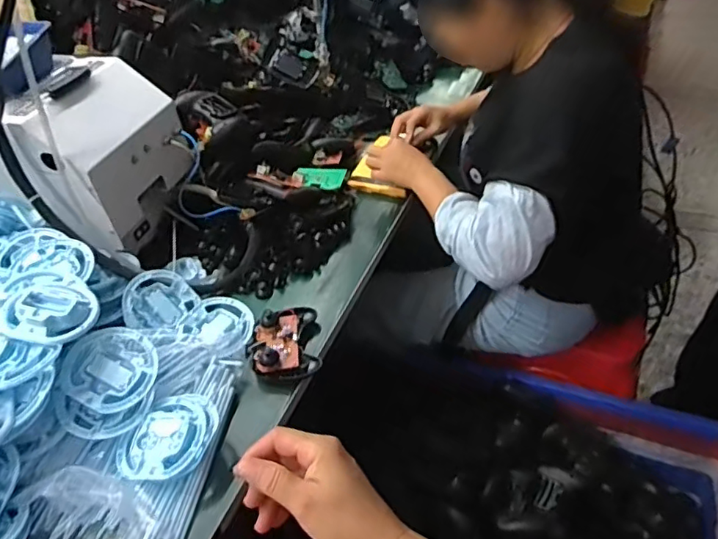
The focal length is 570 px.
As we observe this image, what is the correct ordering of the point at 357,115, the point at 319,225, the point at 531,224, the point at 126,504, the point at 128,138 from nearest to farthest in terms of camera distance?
the point at 126,504 < the point at 531,224 < the point at 128,138 < the point at 319,225 < the point at 357,115

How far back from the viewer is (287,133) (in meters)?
1.07

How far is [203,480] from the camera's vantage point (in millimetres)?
643

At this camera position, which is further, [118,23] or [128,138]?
[118,23]

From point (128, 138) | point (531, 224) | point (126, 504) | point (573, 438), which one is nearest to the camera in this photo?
point (126, 504)

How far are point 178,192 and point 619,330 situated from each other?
2.742 feet

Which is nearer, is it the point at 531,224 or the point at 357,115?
the point at 531,224

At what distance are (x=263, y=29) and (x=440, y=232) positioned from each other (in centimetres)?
69.4

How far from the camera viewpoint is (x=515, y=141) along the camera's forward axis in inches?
29.71

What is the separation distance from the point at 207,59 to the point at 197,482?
757mm

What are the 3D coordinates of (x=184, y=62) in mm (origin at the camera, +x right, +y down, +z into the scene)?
(-316, -375, 1033)

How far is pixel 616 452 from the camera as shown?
44.87 inches

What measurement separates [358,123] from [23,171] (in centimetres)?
65.6

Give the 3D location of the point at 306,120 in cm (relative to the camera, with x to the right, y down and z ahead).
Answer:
(-10.5, -29.9, 114.0)

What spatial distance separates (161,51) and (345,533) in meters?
0.94

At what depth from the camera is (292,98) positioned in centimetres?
113.7

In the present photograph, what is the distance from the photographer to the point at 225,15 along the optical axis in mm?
1260

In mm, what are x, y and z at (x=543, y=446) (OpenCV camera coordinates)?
(361, 345, 1113)

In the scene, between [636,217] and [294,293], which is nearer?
[294,293]

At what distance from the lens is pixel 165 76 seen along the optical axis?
1.04 metres

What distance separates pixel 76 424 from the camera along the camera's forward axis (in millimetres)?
657

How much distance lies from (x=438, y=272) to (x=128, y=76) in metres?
0.64

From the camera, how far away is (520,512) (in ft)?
3.21
